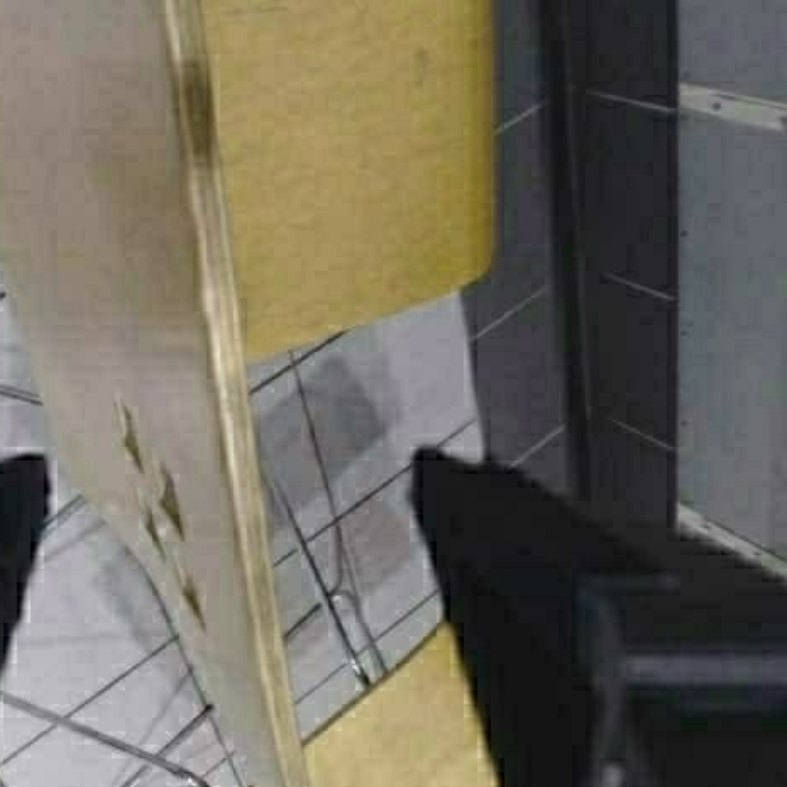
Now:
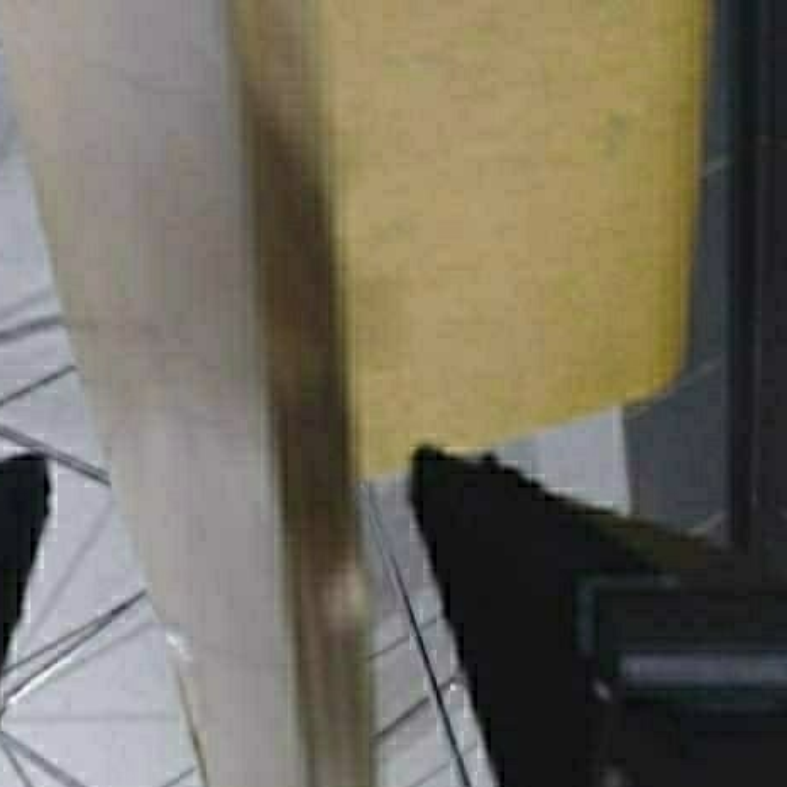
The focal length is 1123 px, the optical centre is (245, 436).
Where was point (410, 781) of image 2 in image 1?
[304, 689]
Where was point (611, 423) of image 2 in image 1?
[456, 348]
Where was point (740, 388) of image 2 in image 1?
[566, 311]
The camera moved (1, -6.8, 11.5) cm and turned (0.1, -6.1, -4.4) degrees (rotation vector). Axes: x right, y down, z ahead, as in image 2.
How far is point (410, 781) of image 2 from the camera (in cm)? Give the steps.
Match in image 1: (304, 689)
Lens distortion: small
With the camera's turn undone = (304, 689) rotated by (-0.1, 6.1, 4.4) degrees = (405, 702)
Disparity in y = 702 - 781 = -79 px
Pixels from centre = 702 - 436 = 266 px
Depth = (focal length · move down - pixels from centre · move ahead) / disparity = (1123 · (-6.8) - 266 · 11.5) / (-79) = (-7636.4 - 3059) / (-79) = -10695.4 / (-79) = 135.4 cm
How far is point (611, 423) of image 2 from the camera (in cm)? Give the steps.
Match in image 1: (456, 348)
Lens distortion: small
With the camera's turn undone = (456, 348) rotated by (-0.1, 6.1, 4.4) degrees = (589, 369)
Disparity in y = 369 - 423 = -54 px
Pixels from centre = 369 - 436 = -67 px
Depth = (focal length · move down - pixels from centre · move ahead) / disparity = (1123 · (-6.8) - (-67) · 11.5) / (-54) = (-7636.4 - (-770.5)) / (-54) = -6865.9 / (-54) = 127.1 cm
